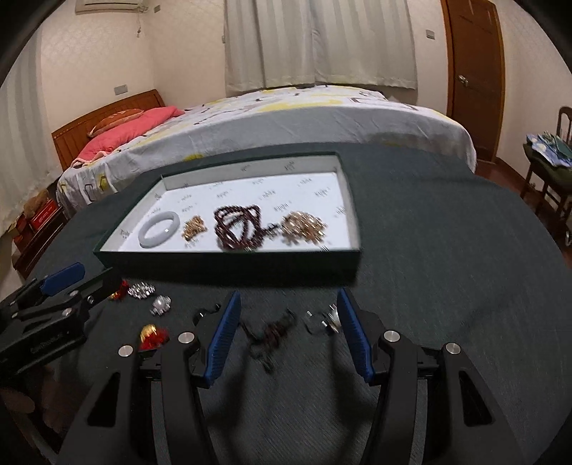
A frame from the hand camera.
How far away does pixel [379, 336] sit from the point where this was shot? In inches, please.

3.0 inches

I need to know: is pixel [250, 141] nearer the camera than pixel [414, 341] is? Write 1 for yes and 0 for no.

0

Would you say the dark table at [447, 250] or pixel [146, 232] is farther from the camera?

pixel [146, 232]

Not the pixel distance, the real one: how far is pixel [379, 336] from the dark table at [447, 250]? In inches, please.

6.7 inches

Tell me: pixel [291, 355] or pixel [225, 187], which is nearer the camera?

pixel [291, 355]

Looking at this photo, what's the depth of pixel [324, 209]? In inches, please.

10.2 inches

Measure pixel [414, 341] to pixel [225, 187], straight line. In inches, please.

12.8 inches

